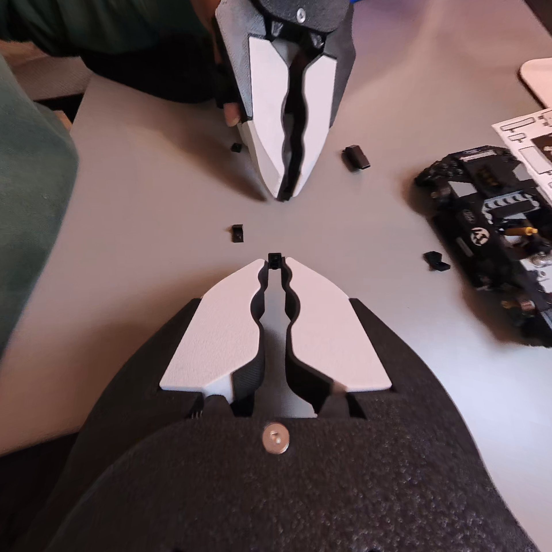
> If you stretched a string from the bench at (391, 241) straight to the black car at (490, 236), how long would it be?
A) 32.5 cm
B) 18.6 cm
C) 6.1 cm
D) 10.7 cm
C) 6.1 cm
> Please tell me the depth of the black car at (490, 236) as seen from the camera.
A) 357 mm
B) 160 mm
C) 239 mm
B) 160 mm
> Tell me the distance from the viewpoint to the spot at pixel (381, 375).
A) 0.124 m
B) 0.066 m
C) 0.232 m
B) 0.066 m
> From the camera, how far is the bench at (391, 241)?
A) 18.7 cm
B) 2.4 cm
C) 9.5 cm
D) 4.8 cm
A) 18.7 cm
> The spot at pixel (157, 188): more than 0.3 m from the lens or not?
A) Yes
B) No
B) No
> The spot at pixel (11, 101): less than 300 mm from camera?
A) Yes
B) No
A) Yes
